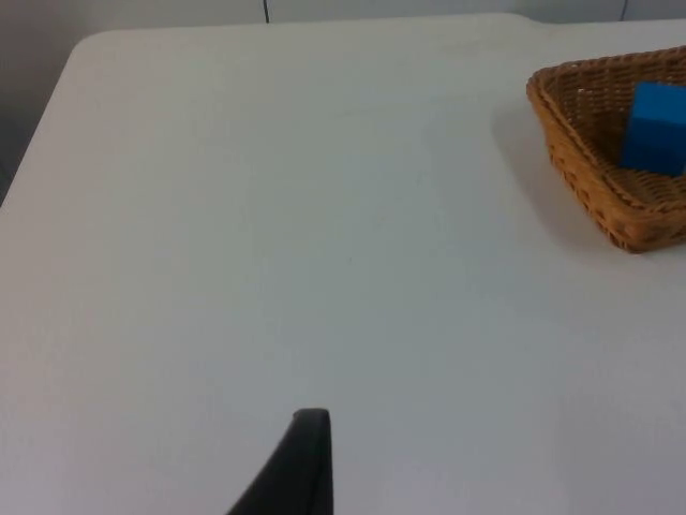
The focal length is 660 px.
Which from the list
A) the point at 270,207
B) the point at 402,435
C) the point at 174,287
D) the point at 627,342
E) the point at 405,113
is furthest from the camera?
the point at 405,113

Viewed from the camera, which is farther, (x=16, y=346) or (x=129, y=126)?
(x=129, y=126)

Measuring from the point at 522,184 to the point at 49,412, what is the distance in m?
0.407

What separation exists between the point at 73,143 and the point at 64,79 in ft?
0.380

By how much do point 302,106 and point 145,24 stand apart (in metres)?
0.242

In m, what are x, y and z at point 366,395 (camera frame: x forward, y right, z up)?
(0.439, 0.013, -0.084)

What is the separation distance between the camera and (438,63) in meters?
0.693

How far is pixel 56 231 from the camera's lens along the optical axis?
0.553 meters

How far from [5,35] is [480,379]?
66.2 cm

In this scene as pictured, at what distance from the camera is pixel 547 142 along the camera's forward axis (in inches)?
22.57

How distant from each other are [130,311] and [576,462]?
1.070 ft

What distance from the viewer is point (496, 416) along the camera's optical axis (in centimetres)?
42.6

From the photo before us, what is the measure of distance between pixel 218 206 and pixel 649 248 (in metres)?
0.349

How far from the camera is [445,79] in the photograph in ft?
2.208

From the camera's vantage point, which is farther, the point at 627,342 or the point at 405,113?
the point at 405,113

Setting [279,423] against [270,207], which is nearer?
[279,423]

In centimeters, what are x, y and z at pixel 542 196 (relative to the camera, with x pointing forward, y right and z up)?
(55.6, 16.5, 6.1)

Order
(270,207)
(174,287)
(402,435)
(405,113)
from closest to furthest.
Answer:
(402,435), (174,287), (270,207), (405,113)

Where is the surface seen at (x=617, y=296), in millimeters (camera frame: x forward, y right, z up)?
(484, 198, -20)

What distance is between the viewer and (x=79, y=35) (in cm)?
76.2

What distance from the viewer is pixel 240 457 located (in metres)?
0.414

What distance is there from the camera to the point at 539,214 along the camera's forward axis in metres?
0.543

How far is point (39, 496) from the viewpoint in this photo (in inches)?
15.80
